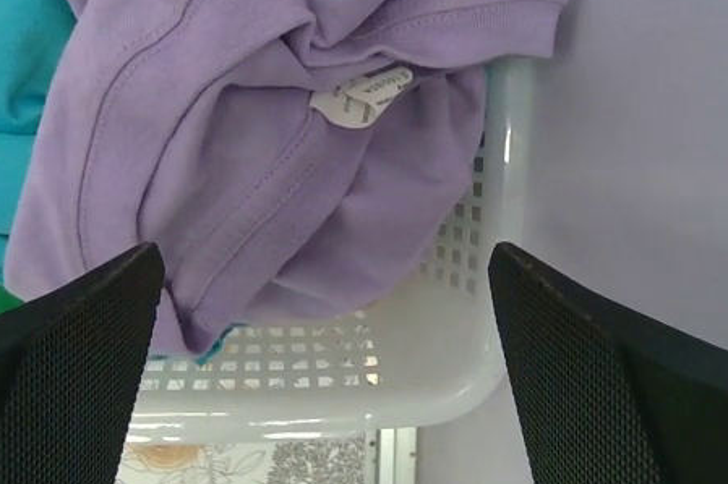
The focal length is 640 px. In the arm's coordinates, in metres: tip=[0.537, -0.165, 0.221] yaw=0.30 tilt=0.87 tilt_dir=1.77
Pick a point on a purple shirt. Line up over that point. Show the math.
Purple shirt: pixel (315, 8)
Spot straight below the gripper: (307, 237)
Gap right in the picture ~ 0.001 m
Gap up in the picture ~ 0.067 m
Picture right, in the arm's axes = (cos(yaw), sin(yaw)) = (cos(0.30), sin(0.30)) = (0.955, 0.296)
Picture up, in the arm's axes = (-sin(yaw), cos(yaw)) = (-0.296, 0.955)
Move = gap right * picture right + gap up * picture up = 0.001 * (0.955, 0.296) + 0.067 * (-0.296, 0.955) = (-0.019, 0.064) m
New position = tip + move = (0.537, -0.165) + (-0.019, 0.064) = (0.518, -0.101) m
Distance to move = sqrt((-0.019)**2 + 0.064**2) = 0.067 m
Lined up to begin with (within 0.02 m)? 0.067 >= 0.02, so no
